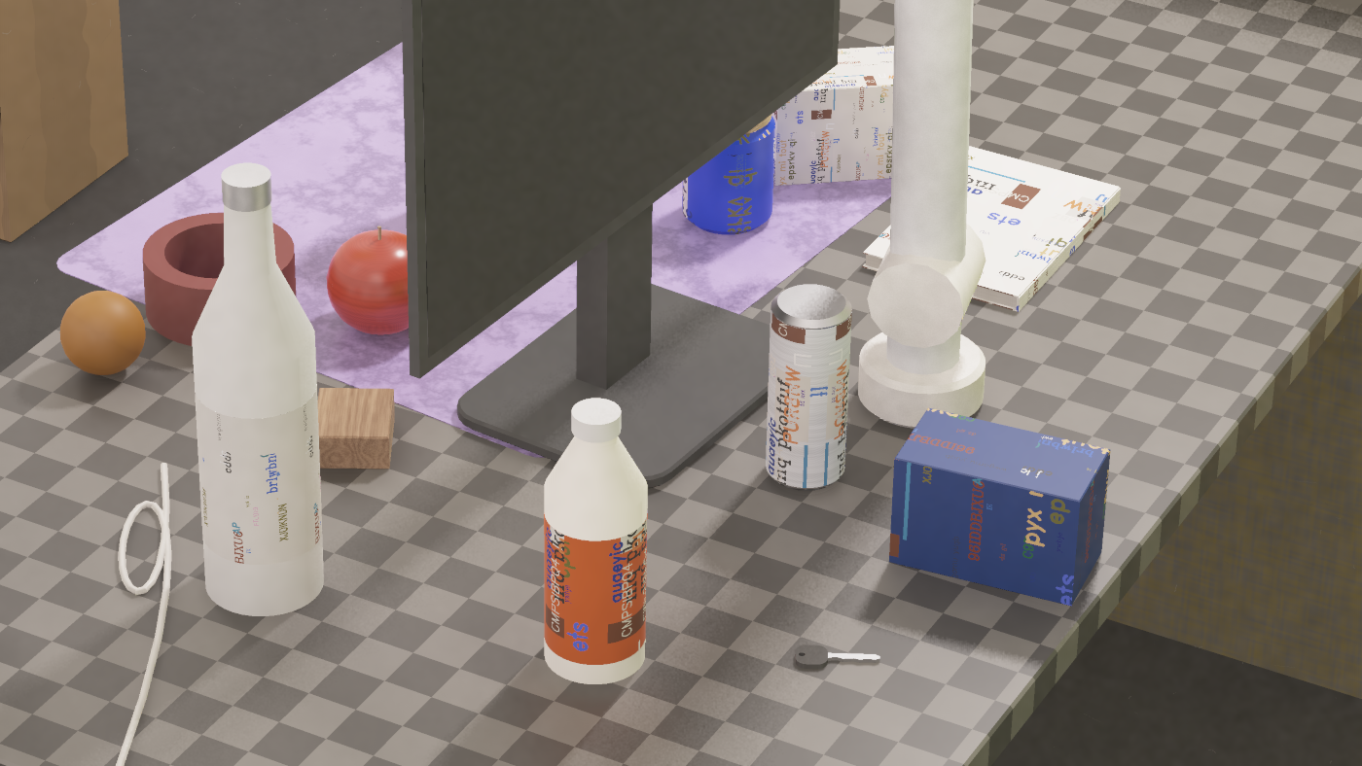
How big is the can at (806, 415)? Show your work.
Real size ≈ 14.1 cm
Edge pixels: (804, 490), (812, 284)
Apparent size = sqrt((812 - 804)^2 + (490 - 284)^2) = 206 px
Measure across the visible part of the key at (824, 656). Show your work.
Real size ≈ 5.3 cm
Edge pixels: (795, 656), (879, 656)
Apparent size = 879 - 795 = 84 px
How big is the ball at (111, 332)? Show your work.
Real size ≈ 5.7 cm
Edge pixels: (60, 332), (144, 332)
Apparent size = 144 - 60 = 84 px
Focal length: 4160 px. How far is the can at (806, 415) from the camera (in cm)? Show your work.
Depth = focal length * real size / apparent size = 4160 * 14.1 / 206 = 284.7 cm
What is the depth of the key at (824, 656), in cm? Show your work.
Depth = focal length * real size / apparent size = 4160 * 5.3 / 84 = 262.5 cm
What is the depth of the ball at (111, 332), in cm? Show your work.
Depth = focal length * real size / apparent size = 4160 * 5.7 / 84 = 282.3 cm
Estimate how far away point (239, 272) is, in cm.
253.1
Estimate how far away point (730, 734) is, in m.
2.55
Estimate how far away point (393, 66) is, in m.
3.26
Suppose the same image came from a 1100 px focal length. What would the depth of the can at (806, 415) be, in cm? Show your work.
Depth = focal length * real size / apparent size = 1100 * 14.1 / 206 = 75.3 cm
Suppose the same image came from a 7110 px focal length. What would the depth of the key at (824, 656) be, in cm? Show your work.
Depth = focal length * real size / apparent size = 7110 * 5.3 / 84 = 448.6 cm
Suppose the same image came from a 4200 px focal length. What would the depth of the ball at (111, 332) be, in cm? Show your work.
Depth = focal length * real size / apparent size = 4200 * 5.7 / 84 = 285.0 cm
